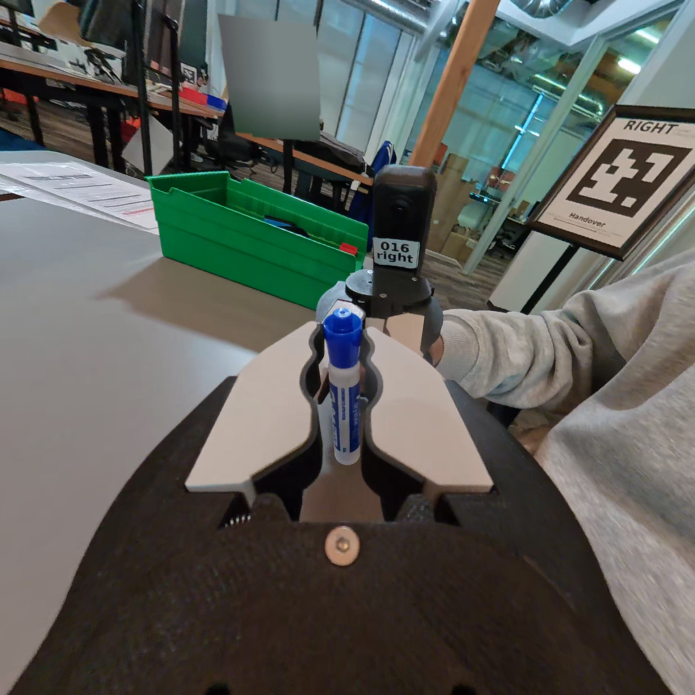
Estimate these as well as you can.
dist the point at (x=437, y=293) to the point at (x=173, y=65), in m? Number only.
2.522
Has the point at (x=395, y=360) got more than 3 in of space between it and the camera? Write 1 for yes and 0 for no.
1
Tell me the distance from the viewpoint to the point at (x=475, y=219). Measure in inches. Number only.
186.2
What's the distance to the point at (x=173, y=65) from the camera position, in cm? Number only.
108.6
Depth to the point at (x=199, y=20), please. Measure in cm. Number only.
410.8
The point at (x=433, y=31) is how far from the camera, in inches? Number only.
154.3
